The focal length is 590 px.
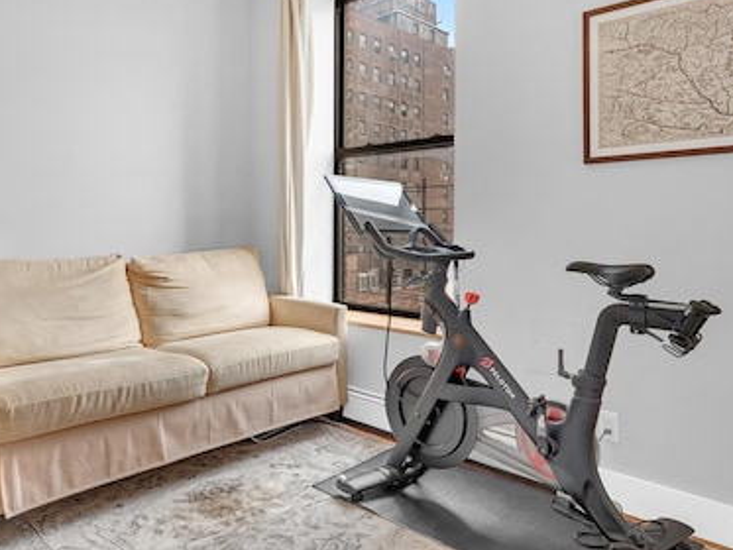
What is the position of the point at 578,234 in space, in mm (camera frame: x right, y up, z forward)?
(820, 165, 2302)

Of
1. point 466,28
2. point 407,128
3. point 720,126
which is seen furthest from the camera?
point 407,128

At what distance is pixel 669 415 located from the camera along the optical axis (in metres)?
2.15

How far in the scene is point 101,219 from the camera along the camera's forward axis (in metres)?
3.01

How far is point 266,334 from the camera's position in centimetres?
287

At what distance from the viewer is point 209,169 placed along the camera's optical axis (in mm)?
3470

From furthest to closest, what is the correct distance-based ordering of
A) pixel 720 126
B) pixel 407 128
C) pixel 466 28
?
pixel 407 128 > pixel 466 28 > pixel 720 126

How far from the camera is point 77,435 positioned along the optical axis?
2.09m

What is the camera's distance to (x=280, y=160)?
336 cm

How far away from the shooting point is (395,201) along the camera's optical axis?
223 centimetres

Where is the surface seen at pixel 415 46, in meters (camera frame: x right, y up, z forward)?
(0.27, 1.29, 3.19)

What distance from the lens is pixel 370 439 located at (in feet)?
9.67

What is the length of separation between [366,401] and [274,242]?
112 centimetres

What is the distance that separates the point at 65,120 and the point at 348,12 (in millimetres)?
1787

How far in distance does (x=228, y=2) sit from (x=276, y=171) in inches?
43.2

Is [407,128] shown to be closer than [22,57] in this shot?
No

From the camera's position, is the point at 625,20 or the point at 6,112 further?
the point at 6,112

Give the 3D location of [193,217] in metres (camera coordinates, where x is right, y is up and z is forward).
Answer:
(-1.02, 0.35, 3.41)

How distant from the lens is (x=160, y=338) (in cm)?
277

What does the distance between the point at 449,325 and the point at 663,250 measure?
80 cm

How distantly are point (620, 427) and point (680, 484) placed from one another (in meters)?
0.25

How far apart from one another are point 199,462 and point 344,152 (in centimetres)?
192

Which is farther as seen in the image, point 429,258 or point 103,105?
point 103,105
